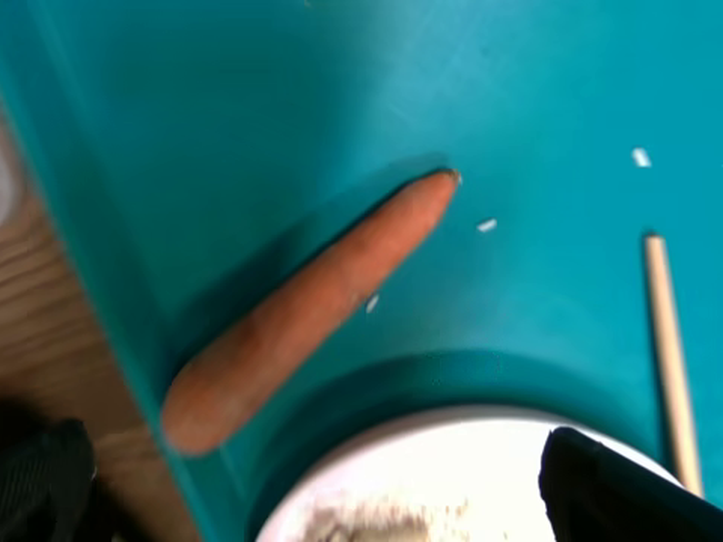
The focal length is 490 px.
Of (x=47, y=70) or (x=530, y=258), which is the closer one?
(x=47, y=70)

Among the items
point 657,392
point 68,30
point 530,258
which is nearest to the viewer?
point 68,30

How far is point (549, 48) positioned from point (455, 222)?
0.057 metres

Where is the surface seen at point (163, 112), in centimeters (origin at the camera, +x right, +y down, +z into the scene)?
(-6.2, -5.0, 14.7)

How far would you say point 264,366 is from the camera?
6.11 inches

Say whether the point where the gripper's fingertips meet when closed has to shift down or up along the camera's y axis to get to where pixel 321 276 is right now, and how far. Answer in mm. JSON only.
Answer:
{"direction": "up", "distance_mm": 32}

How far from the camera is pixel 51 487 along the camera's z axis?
77mm

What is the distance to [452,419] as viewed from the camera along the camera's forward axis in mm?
187

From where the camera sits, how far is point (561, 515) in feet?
0.300

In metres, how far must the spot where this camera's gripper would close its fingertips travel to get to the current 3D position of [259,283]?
0.085

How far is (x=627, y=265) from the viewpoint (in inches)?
6.89

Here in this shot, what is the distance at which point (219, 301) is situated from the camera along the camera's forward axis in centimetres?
17.2

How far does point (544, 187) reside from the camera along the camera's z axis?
0.535ft

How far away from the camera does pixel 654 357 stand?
19.0cm

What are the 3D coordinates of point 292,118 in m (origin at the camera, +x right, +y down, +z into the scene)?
(-0.021, -0.047, 0.150)

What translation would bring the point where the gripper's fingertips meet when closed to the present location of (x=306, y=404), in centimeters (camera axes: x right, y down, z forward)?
(-1.2, 1.8, 9.5)

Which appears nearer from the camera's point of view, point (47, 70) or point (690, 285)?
point (47, 70)

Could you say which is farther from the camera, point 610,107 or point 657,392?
point 657,392

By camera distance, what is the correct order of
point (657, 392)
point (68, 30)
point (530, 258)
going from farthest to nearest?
point (657, 392) > point (530, 258) > point (68, 30)

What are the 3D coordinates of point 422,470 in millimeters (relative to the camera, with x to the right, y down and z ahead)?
(24, 80, 198)

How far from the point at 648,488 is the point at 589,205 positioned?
113mm

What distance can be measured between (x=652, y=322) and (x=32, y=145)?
21.5 cm

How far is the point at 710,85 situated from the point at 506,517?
171 millimetres

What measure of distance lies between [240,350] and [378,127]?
0.272 feet

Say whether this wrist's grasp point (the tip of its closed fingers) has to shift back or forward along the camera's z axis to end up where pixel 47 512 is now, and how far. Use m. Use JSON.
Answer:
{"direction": "back", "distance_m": 0.018}

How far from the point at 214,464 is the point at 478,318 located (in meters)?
0.120

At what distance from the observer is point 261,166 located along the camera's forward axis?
0.155m
